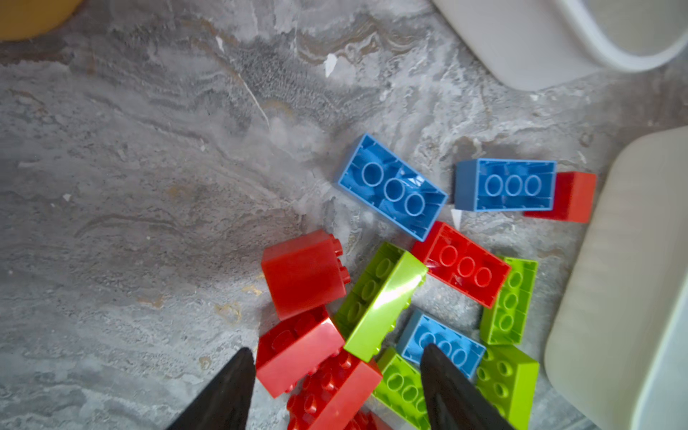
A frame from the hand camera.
1. Which way should the gripper drift, right or left, to bump into the red lego at x=459, y=263?
right
2. If the centre marker had to be moved to sit on the red lego at x=459, y=263, should the marker go left or right?
right
